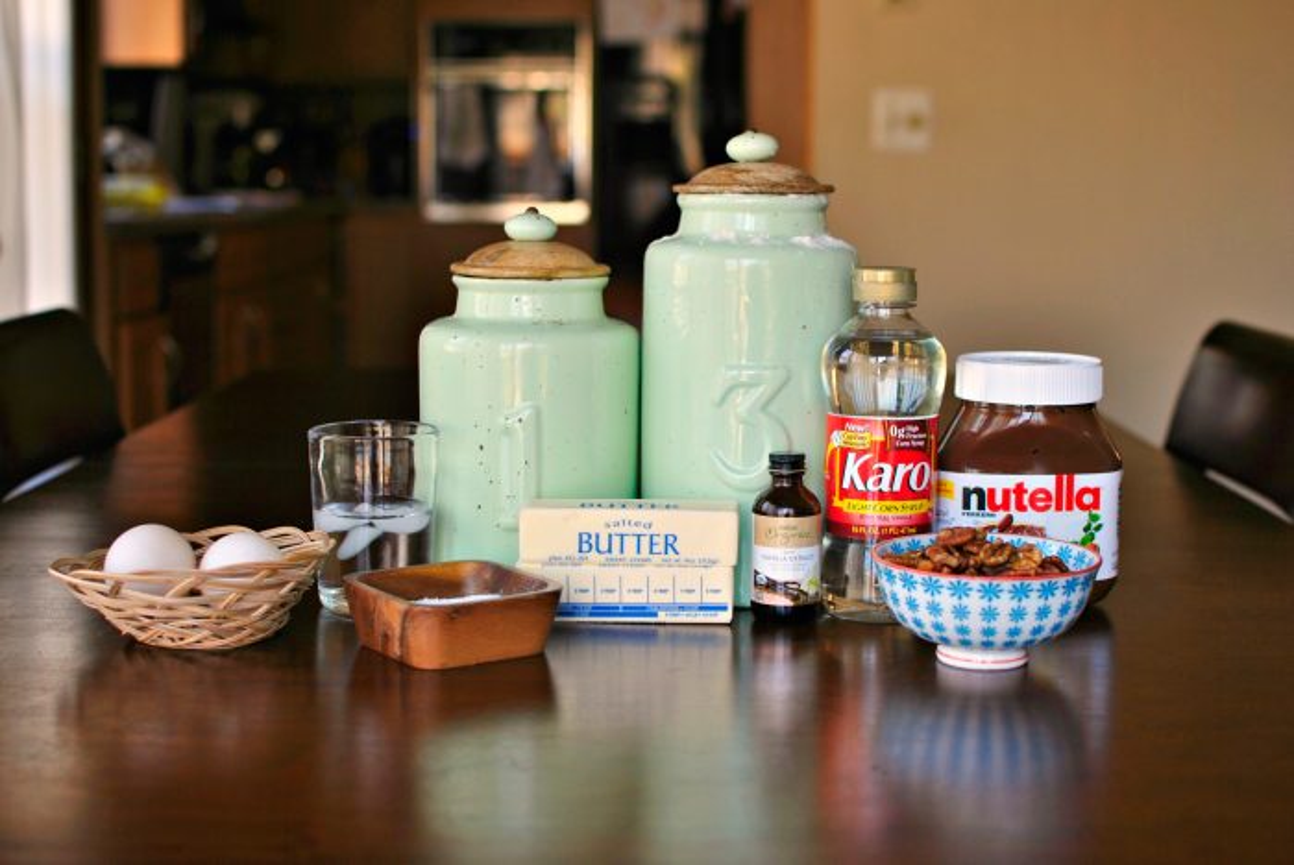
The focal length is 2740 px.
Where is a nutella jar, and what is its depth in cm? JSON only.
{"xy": [1032, 453], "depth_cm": 161.0}
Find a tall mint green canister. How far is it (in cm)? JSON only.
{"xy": [738, 331], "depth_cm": 163.8}
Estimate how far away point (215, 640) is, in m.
1.518
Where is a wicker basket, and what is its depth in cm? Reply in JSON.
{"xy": [202, 592], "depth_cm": 151.5}
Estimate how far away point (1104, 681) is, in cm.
148.5
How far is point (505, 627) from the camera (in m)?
1.503
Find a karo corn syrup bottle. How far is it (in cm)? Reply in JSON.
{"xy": [878, 435], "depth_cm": 157.4}
